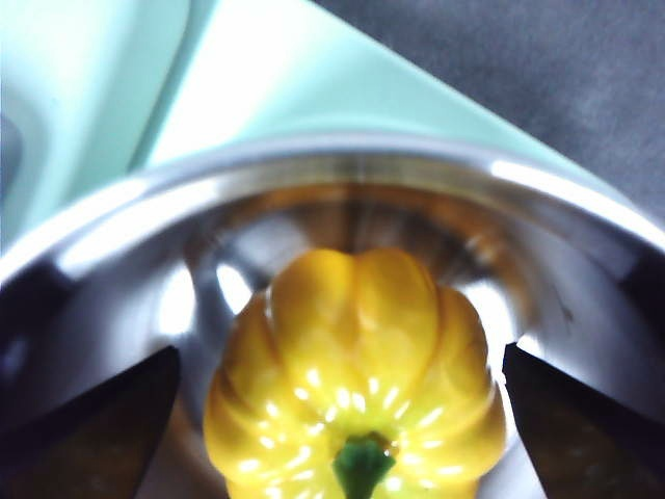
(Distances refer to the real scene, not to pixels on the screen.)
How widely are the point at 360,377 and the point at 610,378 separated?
0.389 feet

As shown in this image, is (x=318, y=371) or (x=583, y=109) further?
(x=583, y=109)

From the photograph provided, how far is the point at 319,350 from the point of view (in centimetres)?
10.0

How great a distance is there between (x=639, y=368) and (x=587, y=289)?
0.034m

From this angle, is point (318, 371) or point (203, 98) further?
point (203, 98)

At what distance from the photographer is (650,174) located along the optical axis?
19.8 cm

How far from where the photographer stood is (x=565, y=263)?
0.540 ft

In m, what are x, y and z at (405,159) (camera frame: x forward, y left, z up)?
(0.155, -0.021, 0.029)

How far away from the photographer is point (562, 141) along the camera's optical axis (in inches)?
7.58

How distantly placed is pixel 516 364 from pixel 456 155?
73 millimetres

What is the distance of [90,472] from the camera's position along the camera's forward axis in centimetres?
8.7

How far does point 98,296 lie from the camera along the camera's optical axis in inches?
6.13

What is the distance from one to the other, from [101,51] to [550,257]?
0.495 feet

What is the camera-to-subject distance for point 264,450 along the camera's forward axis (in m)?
0.102

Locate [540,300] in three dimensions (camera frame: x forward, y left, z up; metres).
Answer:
(0.173, -0.074, -0.020)

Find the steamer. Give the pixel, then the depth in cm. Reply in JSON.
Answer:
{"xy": [343, 199], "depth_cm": 16.4}

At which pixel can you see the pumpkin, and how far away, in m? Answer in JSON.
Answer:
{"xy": [358, 390], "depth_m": 0.098}

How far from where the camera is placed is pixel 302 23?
0.486 feet

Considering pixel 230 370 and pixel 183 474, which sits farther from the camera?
pixel 183 474
